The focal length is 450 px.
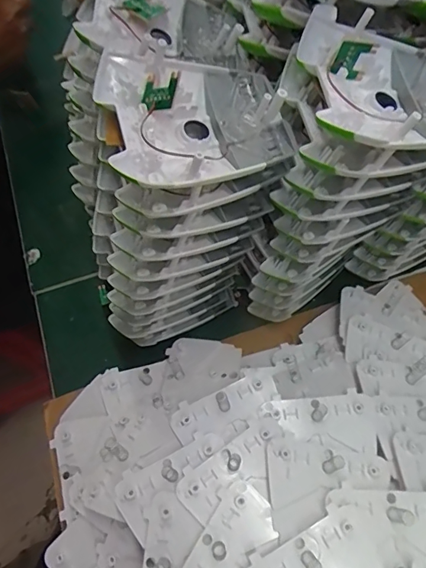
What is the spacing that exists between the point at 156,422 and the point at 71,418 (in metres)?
0.083

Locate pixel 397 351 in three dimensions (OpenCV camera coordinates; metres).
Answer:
(0.155, 0.057, 0.382)

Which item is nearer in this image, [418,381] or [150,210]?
[150,210]

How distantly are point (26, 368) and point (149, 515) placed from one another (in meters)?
0.619

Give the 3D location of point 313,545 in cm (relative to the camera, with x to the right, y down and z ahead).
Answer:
(6.3, 16.3, 28.2)

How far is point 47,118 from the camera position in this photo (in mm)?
550

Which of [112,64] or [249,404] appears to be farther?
[249,404]

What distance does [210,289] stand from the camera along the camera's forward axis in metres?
0.394

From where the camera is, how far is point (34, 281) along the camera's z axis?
0.481 metres

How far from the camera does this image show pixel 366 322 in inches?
15.70

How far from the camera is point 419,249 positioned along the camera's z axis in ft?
1.415

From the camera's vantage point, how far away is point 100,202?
0.349 m

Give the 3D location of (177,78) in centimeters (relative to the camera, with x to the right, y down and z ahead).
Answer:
(-2.1, -12.4, 27.4)

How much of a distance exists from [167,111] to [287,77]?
0.083m

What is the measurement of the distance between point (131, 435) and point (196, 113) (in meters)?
0.243

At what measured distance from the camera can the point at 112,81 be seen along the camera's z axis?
0.269 m

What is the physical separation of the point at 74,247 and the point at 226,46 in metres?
0.261

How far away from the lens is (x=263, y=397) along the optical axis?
34.4cm

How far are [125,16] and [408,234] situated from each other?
0.281 metres

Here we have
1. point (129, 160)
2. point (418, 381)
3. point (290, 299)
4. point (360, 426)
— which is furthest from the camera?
point (290, 299)

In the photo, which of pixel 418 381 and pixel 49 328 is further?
pixel 49 328

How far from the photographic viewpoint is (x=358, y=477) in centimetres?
30.8

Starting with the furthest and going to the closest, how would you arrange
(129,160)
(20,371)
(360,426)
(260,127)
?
(20,371) → (360,426) → (260,127) → (129,160)
